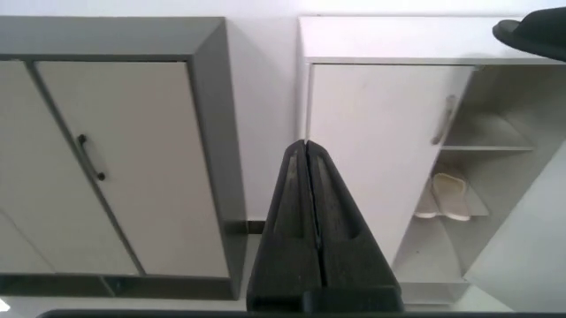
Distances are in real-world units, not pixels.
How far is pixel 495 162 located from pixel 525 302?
384 mm

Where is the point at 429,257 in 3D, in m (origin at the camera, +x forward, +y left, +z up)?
(0.952, -0.480, -0.311)

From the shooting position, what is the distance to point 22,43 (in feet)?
1.753

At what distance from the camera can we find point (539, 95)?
64.3 cm

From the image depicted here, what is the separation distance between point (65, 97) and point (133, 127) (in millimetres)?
121

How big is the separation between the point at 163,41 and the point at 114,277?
815 millimetres

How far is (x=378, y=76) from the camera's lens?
0.476m

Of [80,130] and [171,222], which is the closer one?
[80,130]

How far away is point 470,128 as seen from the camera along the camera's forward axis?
2.360 feet

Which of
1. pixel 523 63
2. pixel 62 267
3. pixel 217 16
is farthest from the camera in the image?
pixel 62 267

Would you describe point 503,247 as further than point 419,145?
Yes

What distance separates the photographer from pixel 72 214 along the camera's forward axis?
0.727 m

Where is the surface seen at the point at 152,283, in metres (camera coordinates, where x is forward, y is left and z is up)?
(1.006, 0.433, -0.417)

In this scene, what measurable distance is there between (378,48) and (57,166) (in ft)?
2.225

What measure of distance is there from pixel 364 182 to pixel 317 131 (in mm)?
172

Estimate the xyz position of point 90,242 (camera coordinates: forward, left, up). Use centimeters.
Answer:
(79.9, 51.0, -22.0)

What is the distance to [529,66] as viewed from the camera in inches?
26.53

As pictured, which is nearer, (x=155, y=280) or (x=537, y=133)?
(x=537, y=133)

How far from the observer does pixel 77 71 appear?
0.493m

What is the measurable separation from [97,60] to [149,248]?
0.518 metres

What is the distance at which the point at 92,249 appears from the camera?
821 millimetres

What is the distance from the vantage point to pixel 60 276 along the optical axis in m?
0.963

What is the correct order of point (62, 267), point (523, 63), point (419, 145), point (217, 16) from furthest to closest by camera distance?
point (62, 267) > point (217, 16) > point (419, 145) > point (523, 63)
